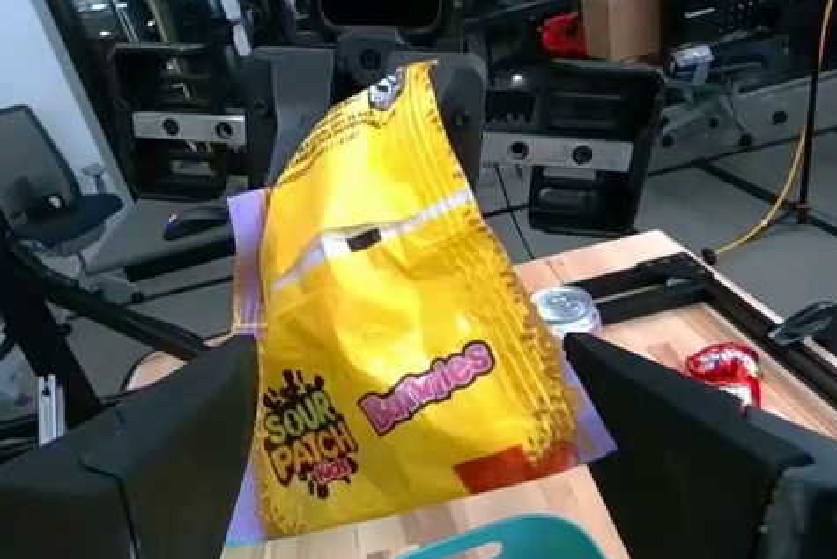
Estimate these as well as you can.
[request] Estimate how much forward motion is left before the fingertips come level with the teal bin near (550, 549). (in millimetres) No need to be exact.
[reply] Still 181 mm.
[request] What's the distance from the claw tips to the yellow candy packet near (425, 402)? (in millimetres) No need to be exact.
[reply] About 15 mm.
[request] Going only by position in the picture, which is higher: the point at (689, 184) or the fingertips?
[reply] In the picture, the point at (689, 184) appears higher than the fingertips.
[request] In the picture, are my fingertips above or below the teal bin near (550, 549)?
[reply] In the picture, the fingertips are above the teal bin near (550, 549).
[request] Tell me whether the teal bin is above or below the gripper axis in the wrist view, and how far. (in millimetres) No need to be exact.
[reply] 247 mm down.
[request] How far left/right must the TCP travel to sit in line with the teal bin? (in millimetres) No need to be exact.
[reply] For the teal bin: 110 mm right.
